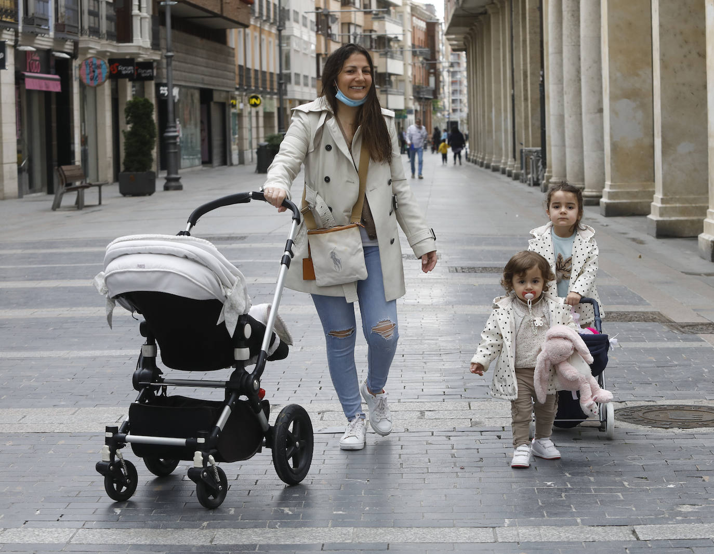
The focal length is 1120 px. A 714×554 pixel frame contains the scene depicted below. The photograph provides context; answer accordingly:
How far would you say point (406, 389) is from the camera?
22.4ft

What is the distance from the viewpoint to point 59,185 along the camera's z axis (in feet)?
80.4

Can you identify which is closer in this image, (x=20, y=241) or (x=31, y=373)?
(x=31, y=373)

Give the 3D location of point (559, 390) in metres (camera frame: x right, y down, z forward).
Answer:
(0.96, 0.53, 5.29)

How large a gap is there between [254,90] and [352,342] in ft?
204

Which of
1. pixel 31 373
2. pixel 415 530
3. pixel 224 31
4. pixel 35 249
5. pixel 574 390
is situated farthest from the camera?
pixel 224 31

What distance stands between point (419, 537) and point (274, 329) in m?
1.27

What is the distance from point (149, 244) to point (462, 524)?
1.69 metres

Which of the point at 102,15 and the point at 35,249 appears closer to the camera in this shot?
the point at 35,249

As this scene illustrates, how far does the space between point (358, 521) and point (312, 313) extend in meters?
5.38

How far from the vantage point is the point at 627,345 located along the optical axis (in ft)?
26.3

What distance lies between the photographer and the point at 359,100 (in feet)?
17.6

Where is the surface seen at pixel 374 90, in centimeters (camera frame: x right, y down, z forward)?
(9, -90, 544)

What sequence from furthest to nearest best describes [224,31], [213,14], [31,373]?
[224,31], [213,14], [31,373]

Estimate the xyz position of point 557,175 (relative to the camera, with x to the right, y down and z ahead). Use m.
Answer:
(4.86, -2.47, 27.17)

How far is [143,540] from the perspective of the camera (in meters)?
4.32

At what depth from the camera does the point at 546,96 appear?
29.0 m

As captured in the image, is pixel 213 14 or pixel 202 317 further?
pixel 213 14

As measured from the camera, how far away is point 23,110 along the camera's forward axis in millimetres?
30688

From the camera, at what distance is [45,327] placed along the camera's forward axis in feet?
30.8

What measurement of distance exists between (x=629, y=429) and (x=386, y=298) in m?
1.49

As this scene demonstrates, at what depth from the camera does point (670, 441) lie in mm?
5535

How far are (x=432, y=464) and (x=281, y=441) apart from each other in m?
0.82
